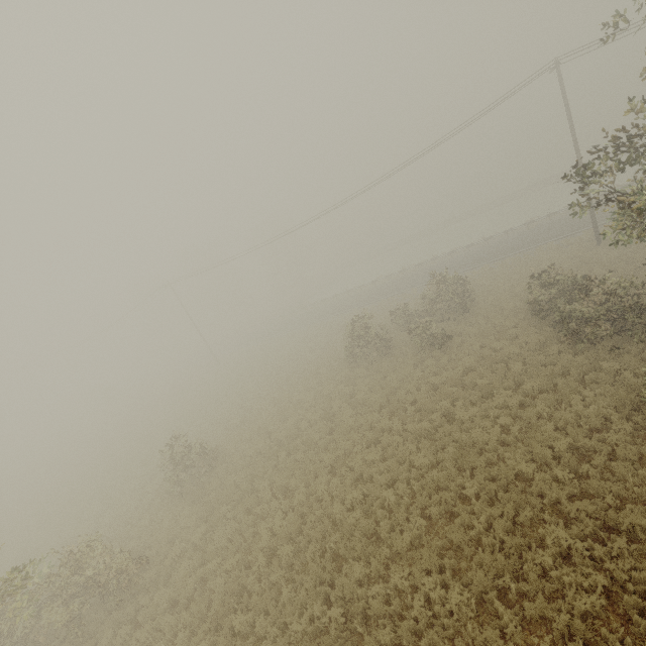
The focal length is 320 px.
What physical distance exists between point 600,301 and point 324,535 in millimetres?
13844

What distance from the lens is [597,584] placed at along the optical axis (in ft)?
22.6

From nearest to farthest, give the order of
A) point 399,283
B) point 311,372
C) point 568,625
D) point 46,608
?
point 568,625 < point 46,608 < point 311,372 < point 399,283

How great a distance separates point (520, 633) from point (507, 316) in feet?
52.8

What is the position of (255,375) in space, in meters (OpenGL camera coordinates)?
(-6.41, -5.06, -30.86)

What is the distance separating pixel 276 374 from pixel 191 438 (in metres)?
8.50

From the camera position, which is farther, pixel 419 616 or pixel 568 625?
pixel 419 616

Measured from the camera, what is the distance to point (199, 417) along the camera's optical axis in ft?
88.7

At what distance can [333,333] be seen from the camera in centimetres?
3169

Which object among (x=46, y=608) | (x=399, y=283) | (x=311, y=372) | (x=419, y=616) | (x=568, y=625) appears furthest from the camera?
(x=399, y=283)

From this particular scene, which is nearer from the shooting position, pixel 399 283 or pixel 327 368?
pixel 327 368

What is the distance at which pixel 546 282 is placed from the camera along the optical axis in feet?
52.9

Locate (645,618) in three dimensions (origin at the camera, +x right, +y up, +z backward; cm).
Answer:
(631, -577, -632)

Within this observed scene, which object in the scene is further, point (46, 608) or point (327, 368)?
point (327, 368)

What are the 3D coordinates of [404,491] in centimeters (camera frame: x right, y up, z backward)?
(283, -585, -1125)

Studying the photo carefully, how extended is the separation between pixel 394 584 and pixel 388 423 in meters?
6.59

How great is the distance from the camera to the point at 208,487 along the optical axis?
16562mm

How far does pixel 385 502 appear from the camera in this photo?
451 inches

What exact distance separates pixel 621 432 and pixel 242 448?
17070 mm

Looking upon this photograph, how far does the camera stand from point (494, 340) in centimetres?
1723

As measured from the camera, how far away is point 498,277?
25.2 metres

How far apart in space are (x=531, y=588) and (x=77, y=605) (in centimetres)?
1443

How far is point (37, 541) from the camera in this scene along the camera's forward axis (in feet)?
66.0
